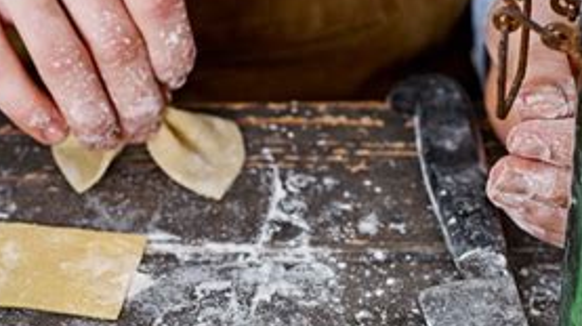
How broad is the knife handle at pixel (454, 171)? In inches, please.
It's about 0.9 inches across.
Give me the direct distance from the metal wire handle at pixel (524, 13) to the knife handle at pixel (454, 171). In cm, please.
Best guess: 15.6 centimeters.
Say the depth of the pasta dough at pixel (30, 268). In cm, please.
83.9 centimeters or so.
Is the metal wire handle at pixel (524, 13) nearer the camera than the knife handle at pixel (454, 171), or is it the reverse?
The metal wire handle is nearer.
